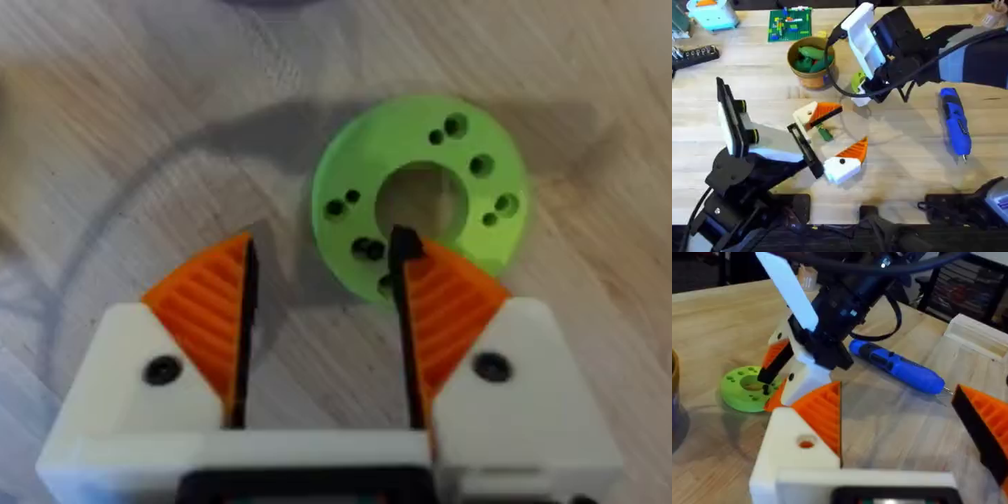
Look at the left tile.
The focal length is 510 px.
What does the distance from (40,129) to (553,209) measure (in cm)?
22.7

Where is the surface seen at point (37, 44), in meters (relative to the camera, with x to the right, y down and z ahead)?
(-0.125, -0.087, 0.208)

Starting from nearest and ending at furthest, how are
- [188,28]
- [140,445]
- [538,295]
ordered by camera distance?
1. [140,445]
2. [188,28]
3. [538,295]

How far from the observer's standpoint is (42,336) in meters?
0.225

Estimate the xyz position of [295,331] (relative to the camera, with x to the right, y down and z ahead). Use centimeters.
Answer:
(-1.9, 3.6, 23.3)

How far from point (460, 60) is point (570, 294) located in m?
0.117

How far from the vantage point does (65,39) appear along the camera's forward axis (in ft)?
0.683

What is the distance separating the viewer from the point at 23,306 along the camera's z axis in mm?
222

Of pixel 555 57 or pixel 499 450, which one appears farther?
pixel 555 57

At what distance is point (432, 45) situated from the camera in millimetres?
220

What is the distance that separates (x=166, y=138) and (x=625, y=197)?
0.673 ft

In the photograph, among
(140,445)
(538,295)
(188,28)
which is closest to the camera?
(140,445)

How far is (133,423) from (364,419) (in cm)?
14.2

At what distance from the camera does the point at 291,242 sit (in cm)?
22.7

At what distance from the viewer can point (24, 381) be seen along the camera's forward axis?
227 mm

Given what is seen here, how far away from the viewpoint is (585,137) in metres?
0.231

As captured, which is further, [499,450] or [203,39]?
[203,39]

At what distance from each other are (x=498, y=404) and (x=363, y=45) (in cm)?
15.7

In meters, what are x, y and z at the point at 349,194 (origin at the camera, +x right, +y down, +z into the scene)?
(0.005, -0.024, 0.213)

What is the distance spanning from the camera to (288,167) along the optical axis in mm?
222

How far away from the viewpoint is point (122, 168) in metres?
0.217

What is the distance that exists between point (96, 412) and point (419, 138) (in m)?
0.150
